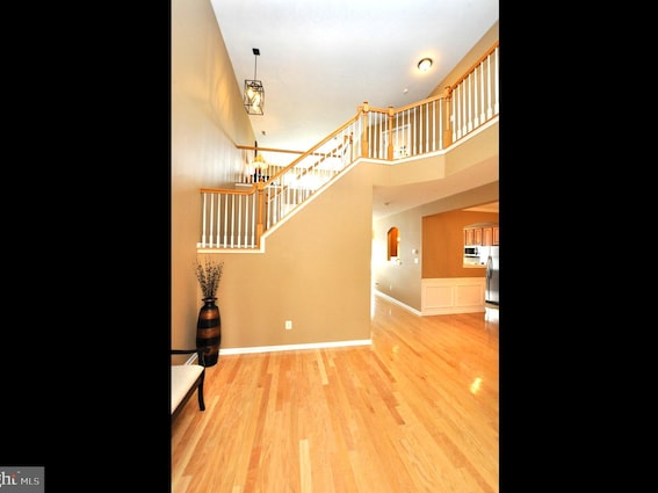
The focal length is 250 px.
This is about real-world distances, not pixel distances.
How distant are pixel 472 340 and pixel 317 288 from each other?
2697 mm

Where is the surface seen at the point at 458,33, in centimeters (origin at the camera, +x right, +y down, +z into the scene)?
(225, -369, 426)

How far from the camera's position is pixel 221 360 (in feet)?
10.8

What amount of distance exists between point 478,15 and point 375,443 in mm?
5933

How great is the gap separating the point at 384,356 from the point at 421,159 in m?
2.94

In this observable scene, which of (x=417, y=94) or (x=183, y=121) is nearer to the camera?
(x=183, y=121)

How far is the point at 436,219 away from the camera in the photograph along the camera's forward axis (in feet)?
18.9

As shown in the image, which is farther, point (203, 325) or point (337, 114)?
point (337, 114)

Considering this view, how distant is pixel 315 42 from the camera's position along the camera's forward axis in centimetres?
424

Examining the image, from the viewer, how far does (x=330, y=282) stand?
3.78m

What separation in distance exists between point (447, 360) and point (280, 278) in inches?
99.8

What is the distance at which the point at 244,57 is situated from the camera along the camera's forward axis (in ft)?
15.2

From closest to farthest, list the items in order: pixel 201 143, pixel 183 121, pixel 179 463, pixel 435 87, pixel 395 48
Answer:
pixel 179 463, pixel 183 121, pixel 201 143, pixel 395 48, pixel 435 87

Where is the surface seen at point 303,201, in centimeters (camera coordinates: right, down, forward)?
(-38, -69, 380)

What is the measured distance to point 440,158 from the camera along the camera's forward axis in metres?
3.66

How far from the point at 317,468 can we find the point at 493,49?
14.4 ft

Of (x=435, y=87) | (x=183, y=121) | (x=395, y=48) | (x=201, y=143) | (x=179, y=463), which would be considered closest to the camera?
(x=179, y=463)

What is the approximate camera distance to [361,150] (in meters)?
4.05

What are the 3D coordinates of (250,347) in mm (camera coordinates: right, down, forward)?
(-1106, 1419, 3546)

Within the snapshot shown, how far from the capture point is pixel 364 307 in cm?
385

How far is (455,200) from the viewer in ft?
15.6

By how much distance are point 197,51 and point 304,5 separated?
1.67m

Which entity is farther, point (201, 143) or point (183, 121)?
point (201, 143)
